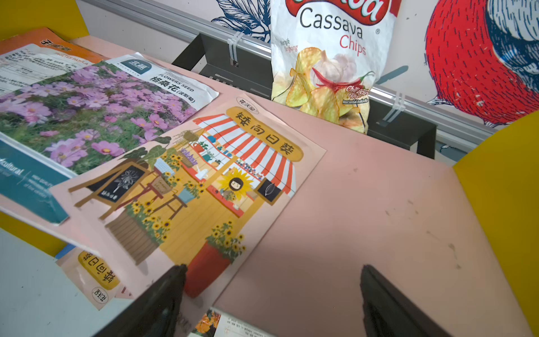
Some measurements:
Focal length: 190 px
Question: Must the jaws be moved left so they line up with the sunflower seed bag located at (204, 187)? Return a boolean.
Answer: true

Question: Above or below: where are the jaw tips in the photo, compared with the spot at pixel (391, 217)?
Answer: below

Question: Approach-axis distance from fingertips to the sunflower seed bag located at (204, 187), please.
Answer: 53mm

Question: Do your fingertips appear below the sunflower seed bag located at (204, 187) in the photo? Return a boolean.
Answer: true

